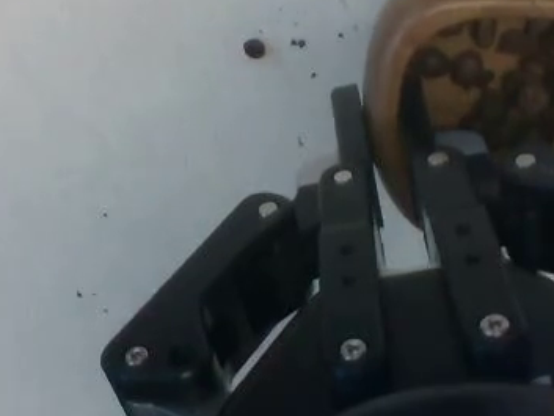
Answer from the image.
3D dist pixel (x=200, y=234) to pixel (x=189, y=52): 0.101 m
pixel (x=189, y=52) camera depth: 0.421 m
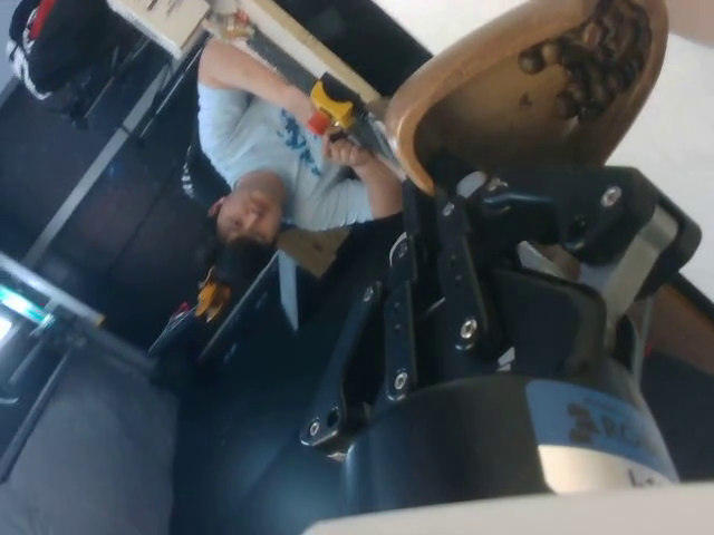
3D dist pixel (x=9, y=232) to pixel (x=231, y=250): 2.239 m
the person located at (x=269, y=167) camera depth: 1.842 m
